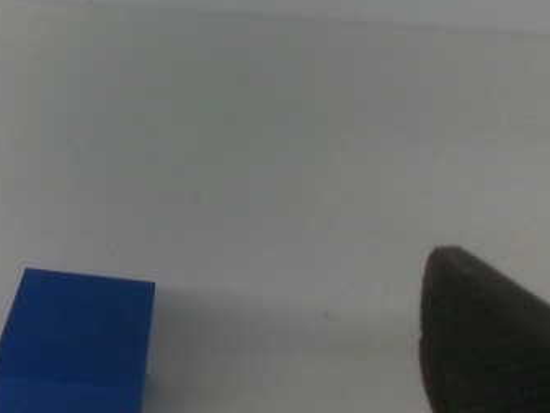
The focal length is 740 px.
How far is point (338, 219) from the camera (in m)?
0.404
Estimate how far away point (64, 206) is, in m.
0.396
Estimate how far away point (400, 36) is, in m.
0.613
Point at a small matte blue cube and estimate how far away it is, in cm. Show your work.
Position in the image: (75, 340)
Edges: (1, 339), (147, 355)
Apparent size = √((147 - 1)² + (355 - 339)²) = 147 px
Real size ≈ 5.1 cm
Distance = focal length × real size / apparent size = 740 × 5.1 / 147 = 25.7 cm
